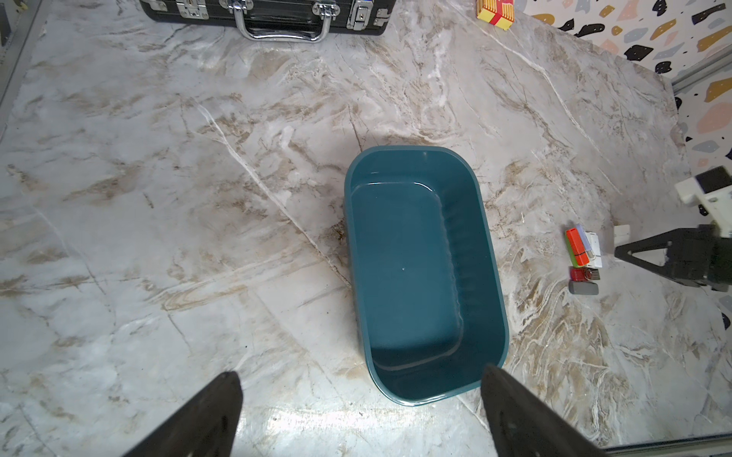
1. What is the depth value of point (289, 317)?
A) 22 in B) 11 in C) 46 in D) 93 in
B
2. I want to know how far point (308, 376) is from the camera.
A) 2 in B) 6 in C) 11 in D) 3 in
C
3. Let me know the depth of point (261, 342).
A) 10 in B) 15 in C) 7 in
A
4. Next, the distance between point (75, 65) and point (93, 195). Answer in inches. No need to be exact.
5 in
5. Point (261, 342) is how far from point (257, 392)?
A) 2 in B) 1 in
A
